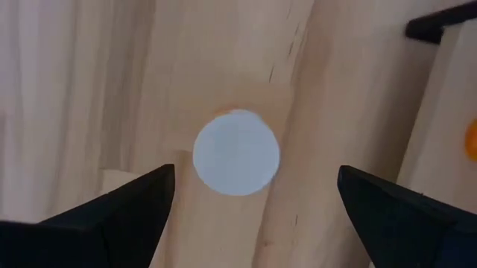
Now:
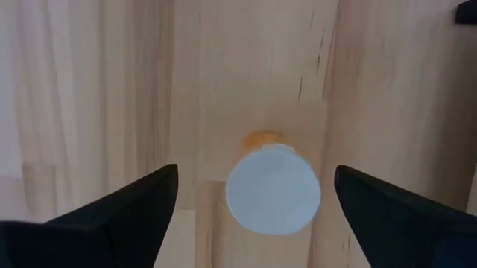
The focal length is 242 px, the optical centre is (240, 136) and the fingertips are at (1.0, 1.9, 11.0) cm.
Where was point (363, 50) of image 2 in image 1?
[329, 47]
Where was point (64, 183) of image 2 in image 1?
[14, 134]
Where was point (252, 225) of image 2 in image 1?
[216, 185]
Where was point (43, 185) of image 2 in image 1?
out of view
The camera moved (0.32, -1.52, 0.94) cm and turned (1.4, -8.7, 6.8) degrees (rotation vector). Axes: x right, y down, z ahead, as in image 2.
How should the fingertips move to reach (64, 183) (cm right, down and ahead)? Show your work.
Same point in image 1: (14, 134)
Lens distortion: small
Corrected for the turn = (14, 134) rotated by (-1.4, 8.7, -6.8) degrees = (76, 162)
Shift in y = 162 − 183 = -21 px
Pixels from centre = 162 − 136 = 26 px
Depth = (focal length × move down − pixels from centre × move ahead) / shift = (242 × (-1.52) − 26 × 0.94) / (-21) = (-367.84 − 24.44) / (-21) = -392.28 / (-21) = 18.7 cm
Right of the camera = (x − centre x) × depth / focal length = (64 − 240) × 18.7 / 242 = -13.6 cm
Down from the camera = (y − centre y) × depth / focal length = (183 − 136) × 18.7 / 242 = 3.6 cm
From the fingertips = (right, down, depth) − fingertips = (-13.6, 3.6, 18.7) − (1.0, 1.9, 11.0) = (-14.6, 1.7, 7.7) cm
Between the fingers? no
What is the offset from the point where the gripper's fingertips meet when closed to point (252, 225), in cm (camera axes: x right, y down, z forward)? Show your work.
Same point in image 1: (216, 185)
Lens distortion: small
Corrected for the turn = (216, 185) rotated by (-1.4, 8.7, -6.8) degrees = (259, 191)
Shift in y = 191 − 225 = -34 px
Pixels from centre = 191 − 136 = 55 px
Depth = (focal length × move down − pixels from centre × move ahead) / shift = (242 × (-1.52) − 55 × 0.94) / (-34) = (-367.84 − 51.7) / (-34) = -419.54 / (-34) = 12.3 cm
Right of the camera = (x − centre x) × depth / focal length = (252 − 240) × 12.3 / 242 = 0.6 cm
Down from the camera = (y − centre y) × depth / focal length = (225 − 136) × 12.3 / 242 = 4.5 cm
From the fingertips = (right, down, depth) − fingertips = (0.6, 4.5, 12.3) − (1.0, 1.9, 11.0) = (-0.4, 2.6, 1.3) cm
Between the fingers? no
